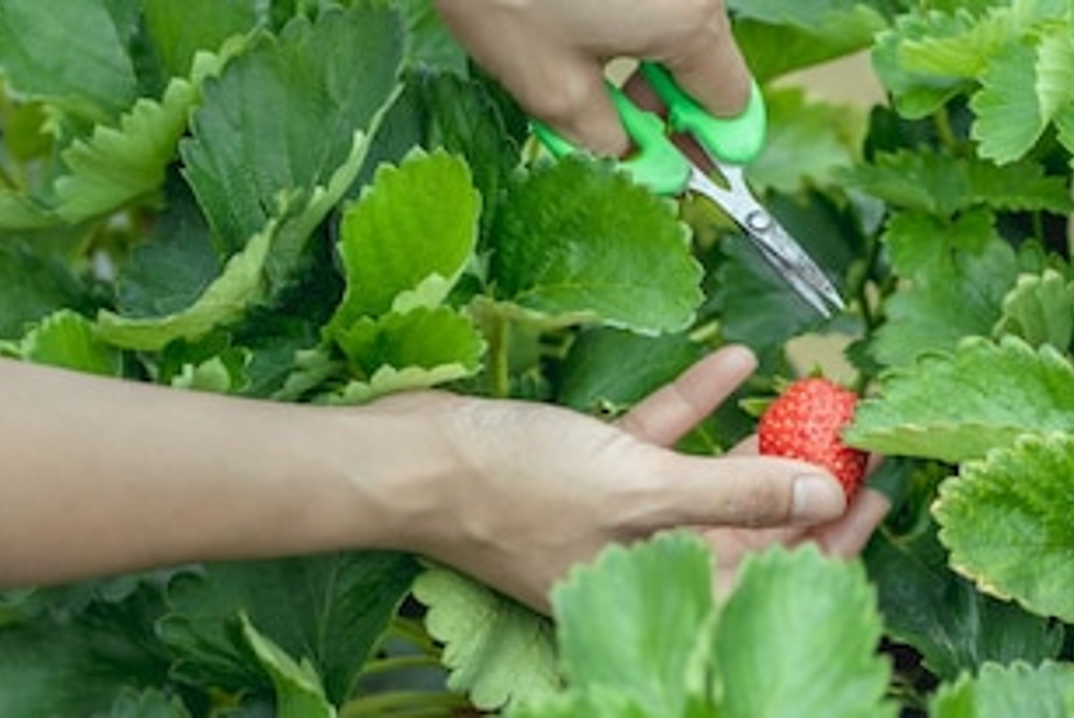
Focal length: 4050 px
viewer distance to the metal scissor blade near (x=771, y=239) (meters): 1.4
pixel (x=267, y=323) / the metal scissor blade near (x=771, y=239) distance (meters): 0.2
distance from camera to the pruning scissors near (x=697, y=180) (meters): 1.4
